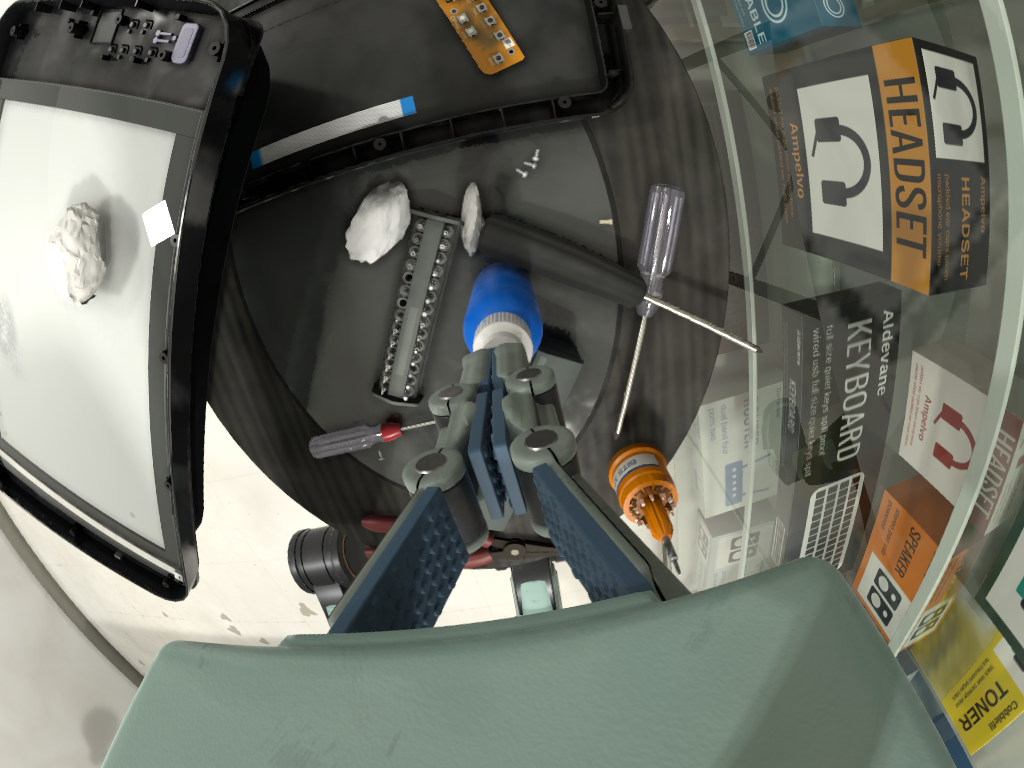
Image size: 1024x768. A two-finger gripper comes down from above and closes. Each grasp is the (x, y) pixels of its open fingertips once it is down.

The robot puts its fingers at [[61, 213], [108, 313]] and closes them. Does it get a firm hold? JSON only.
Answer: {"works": true}

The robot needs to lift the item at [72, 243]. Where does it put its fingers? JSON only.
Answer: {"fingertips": [[71, 184], [108, 328]]}

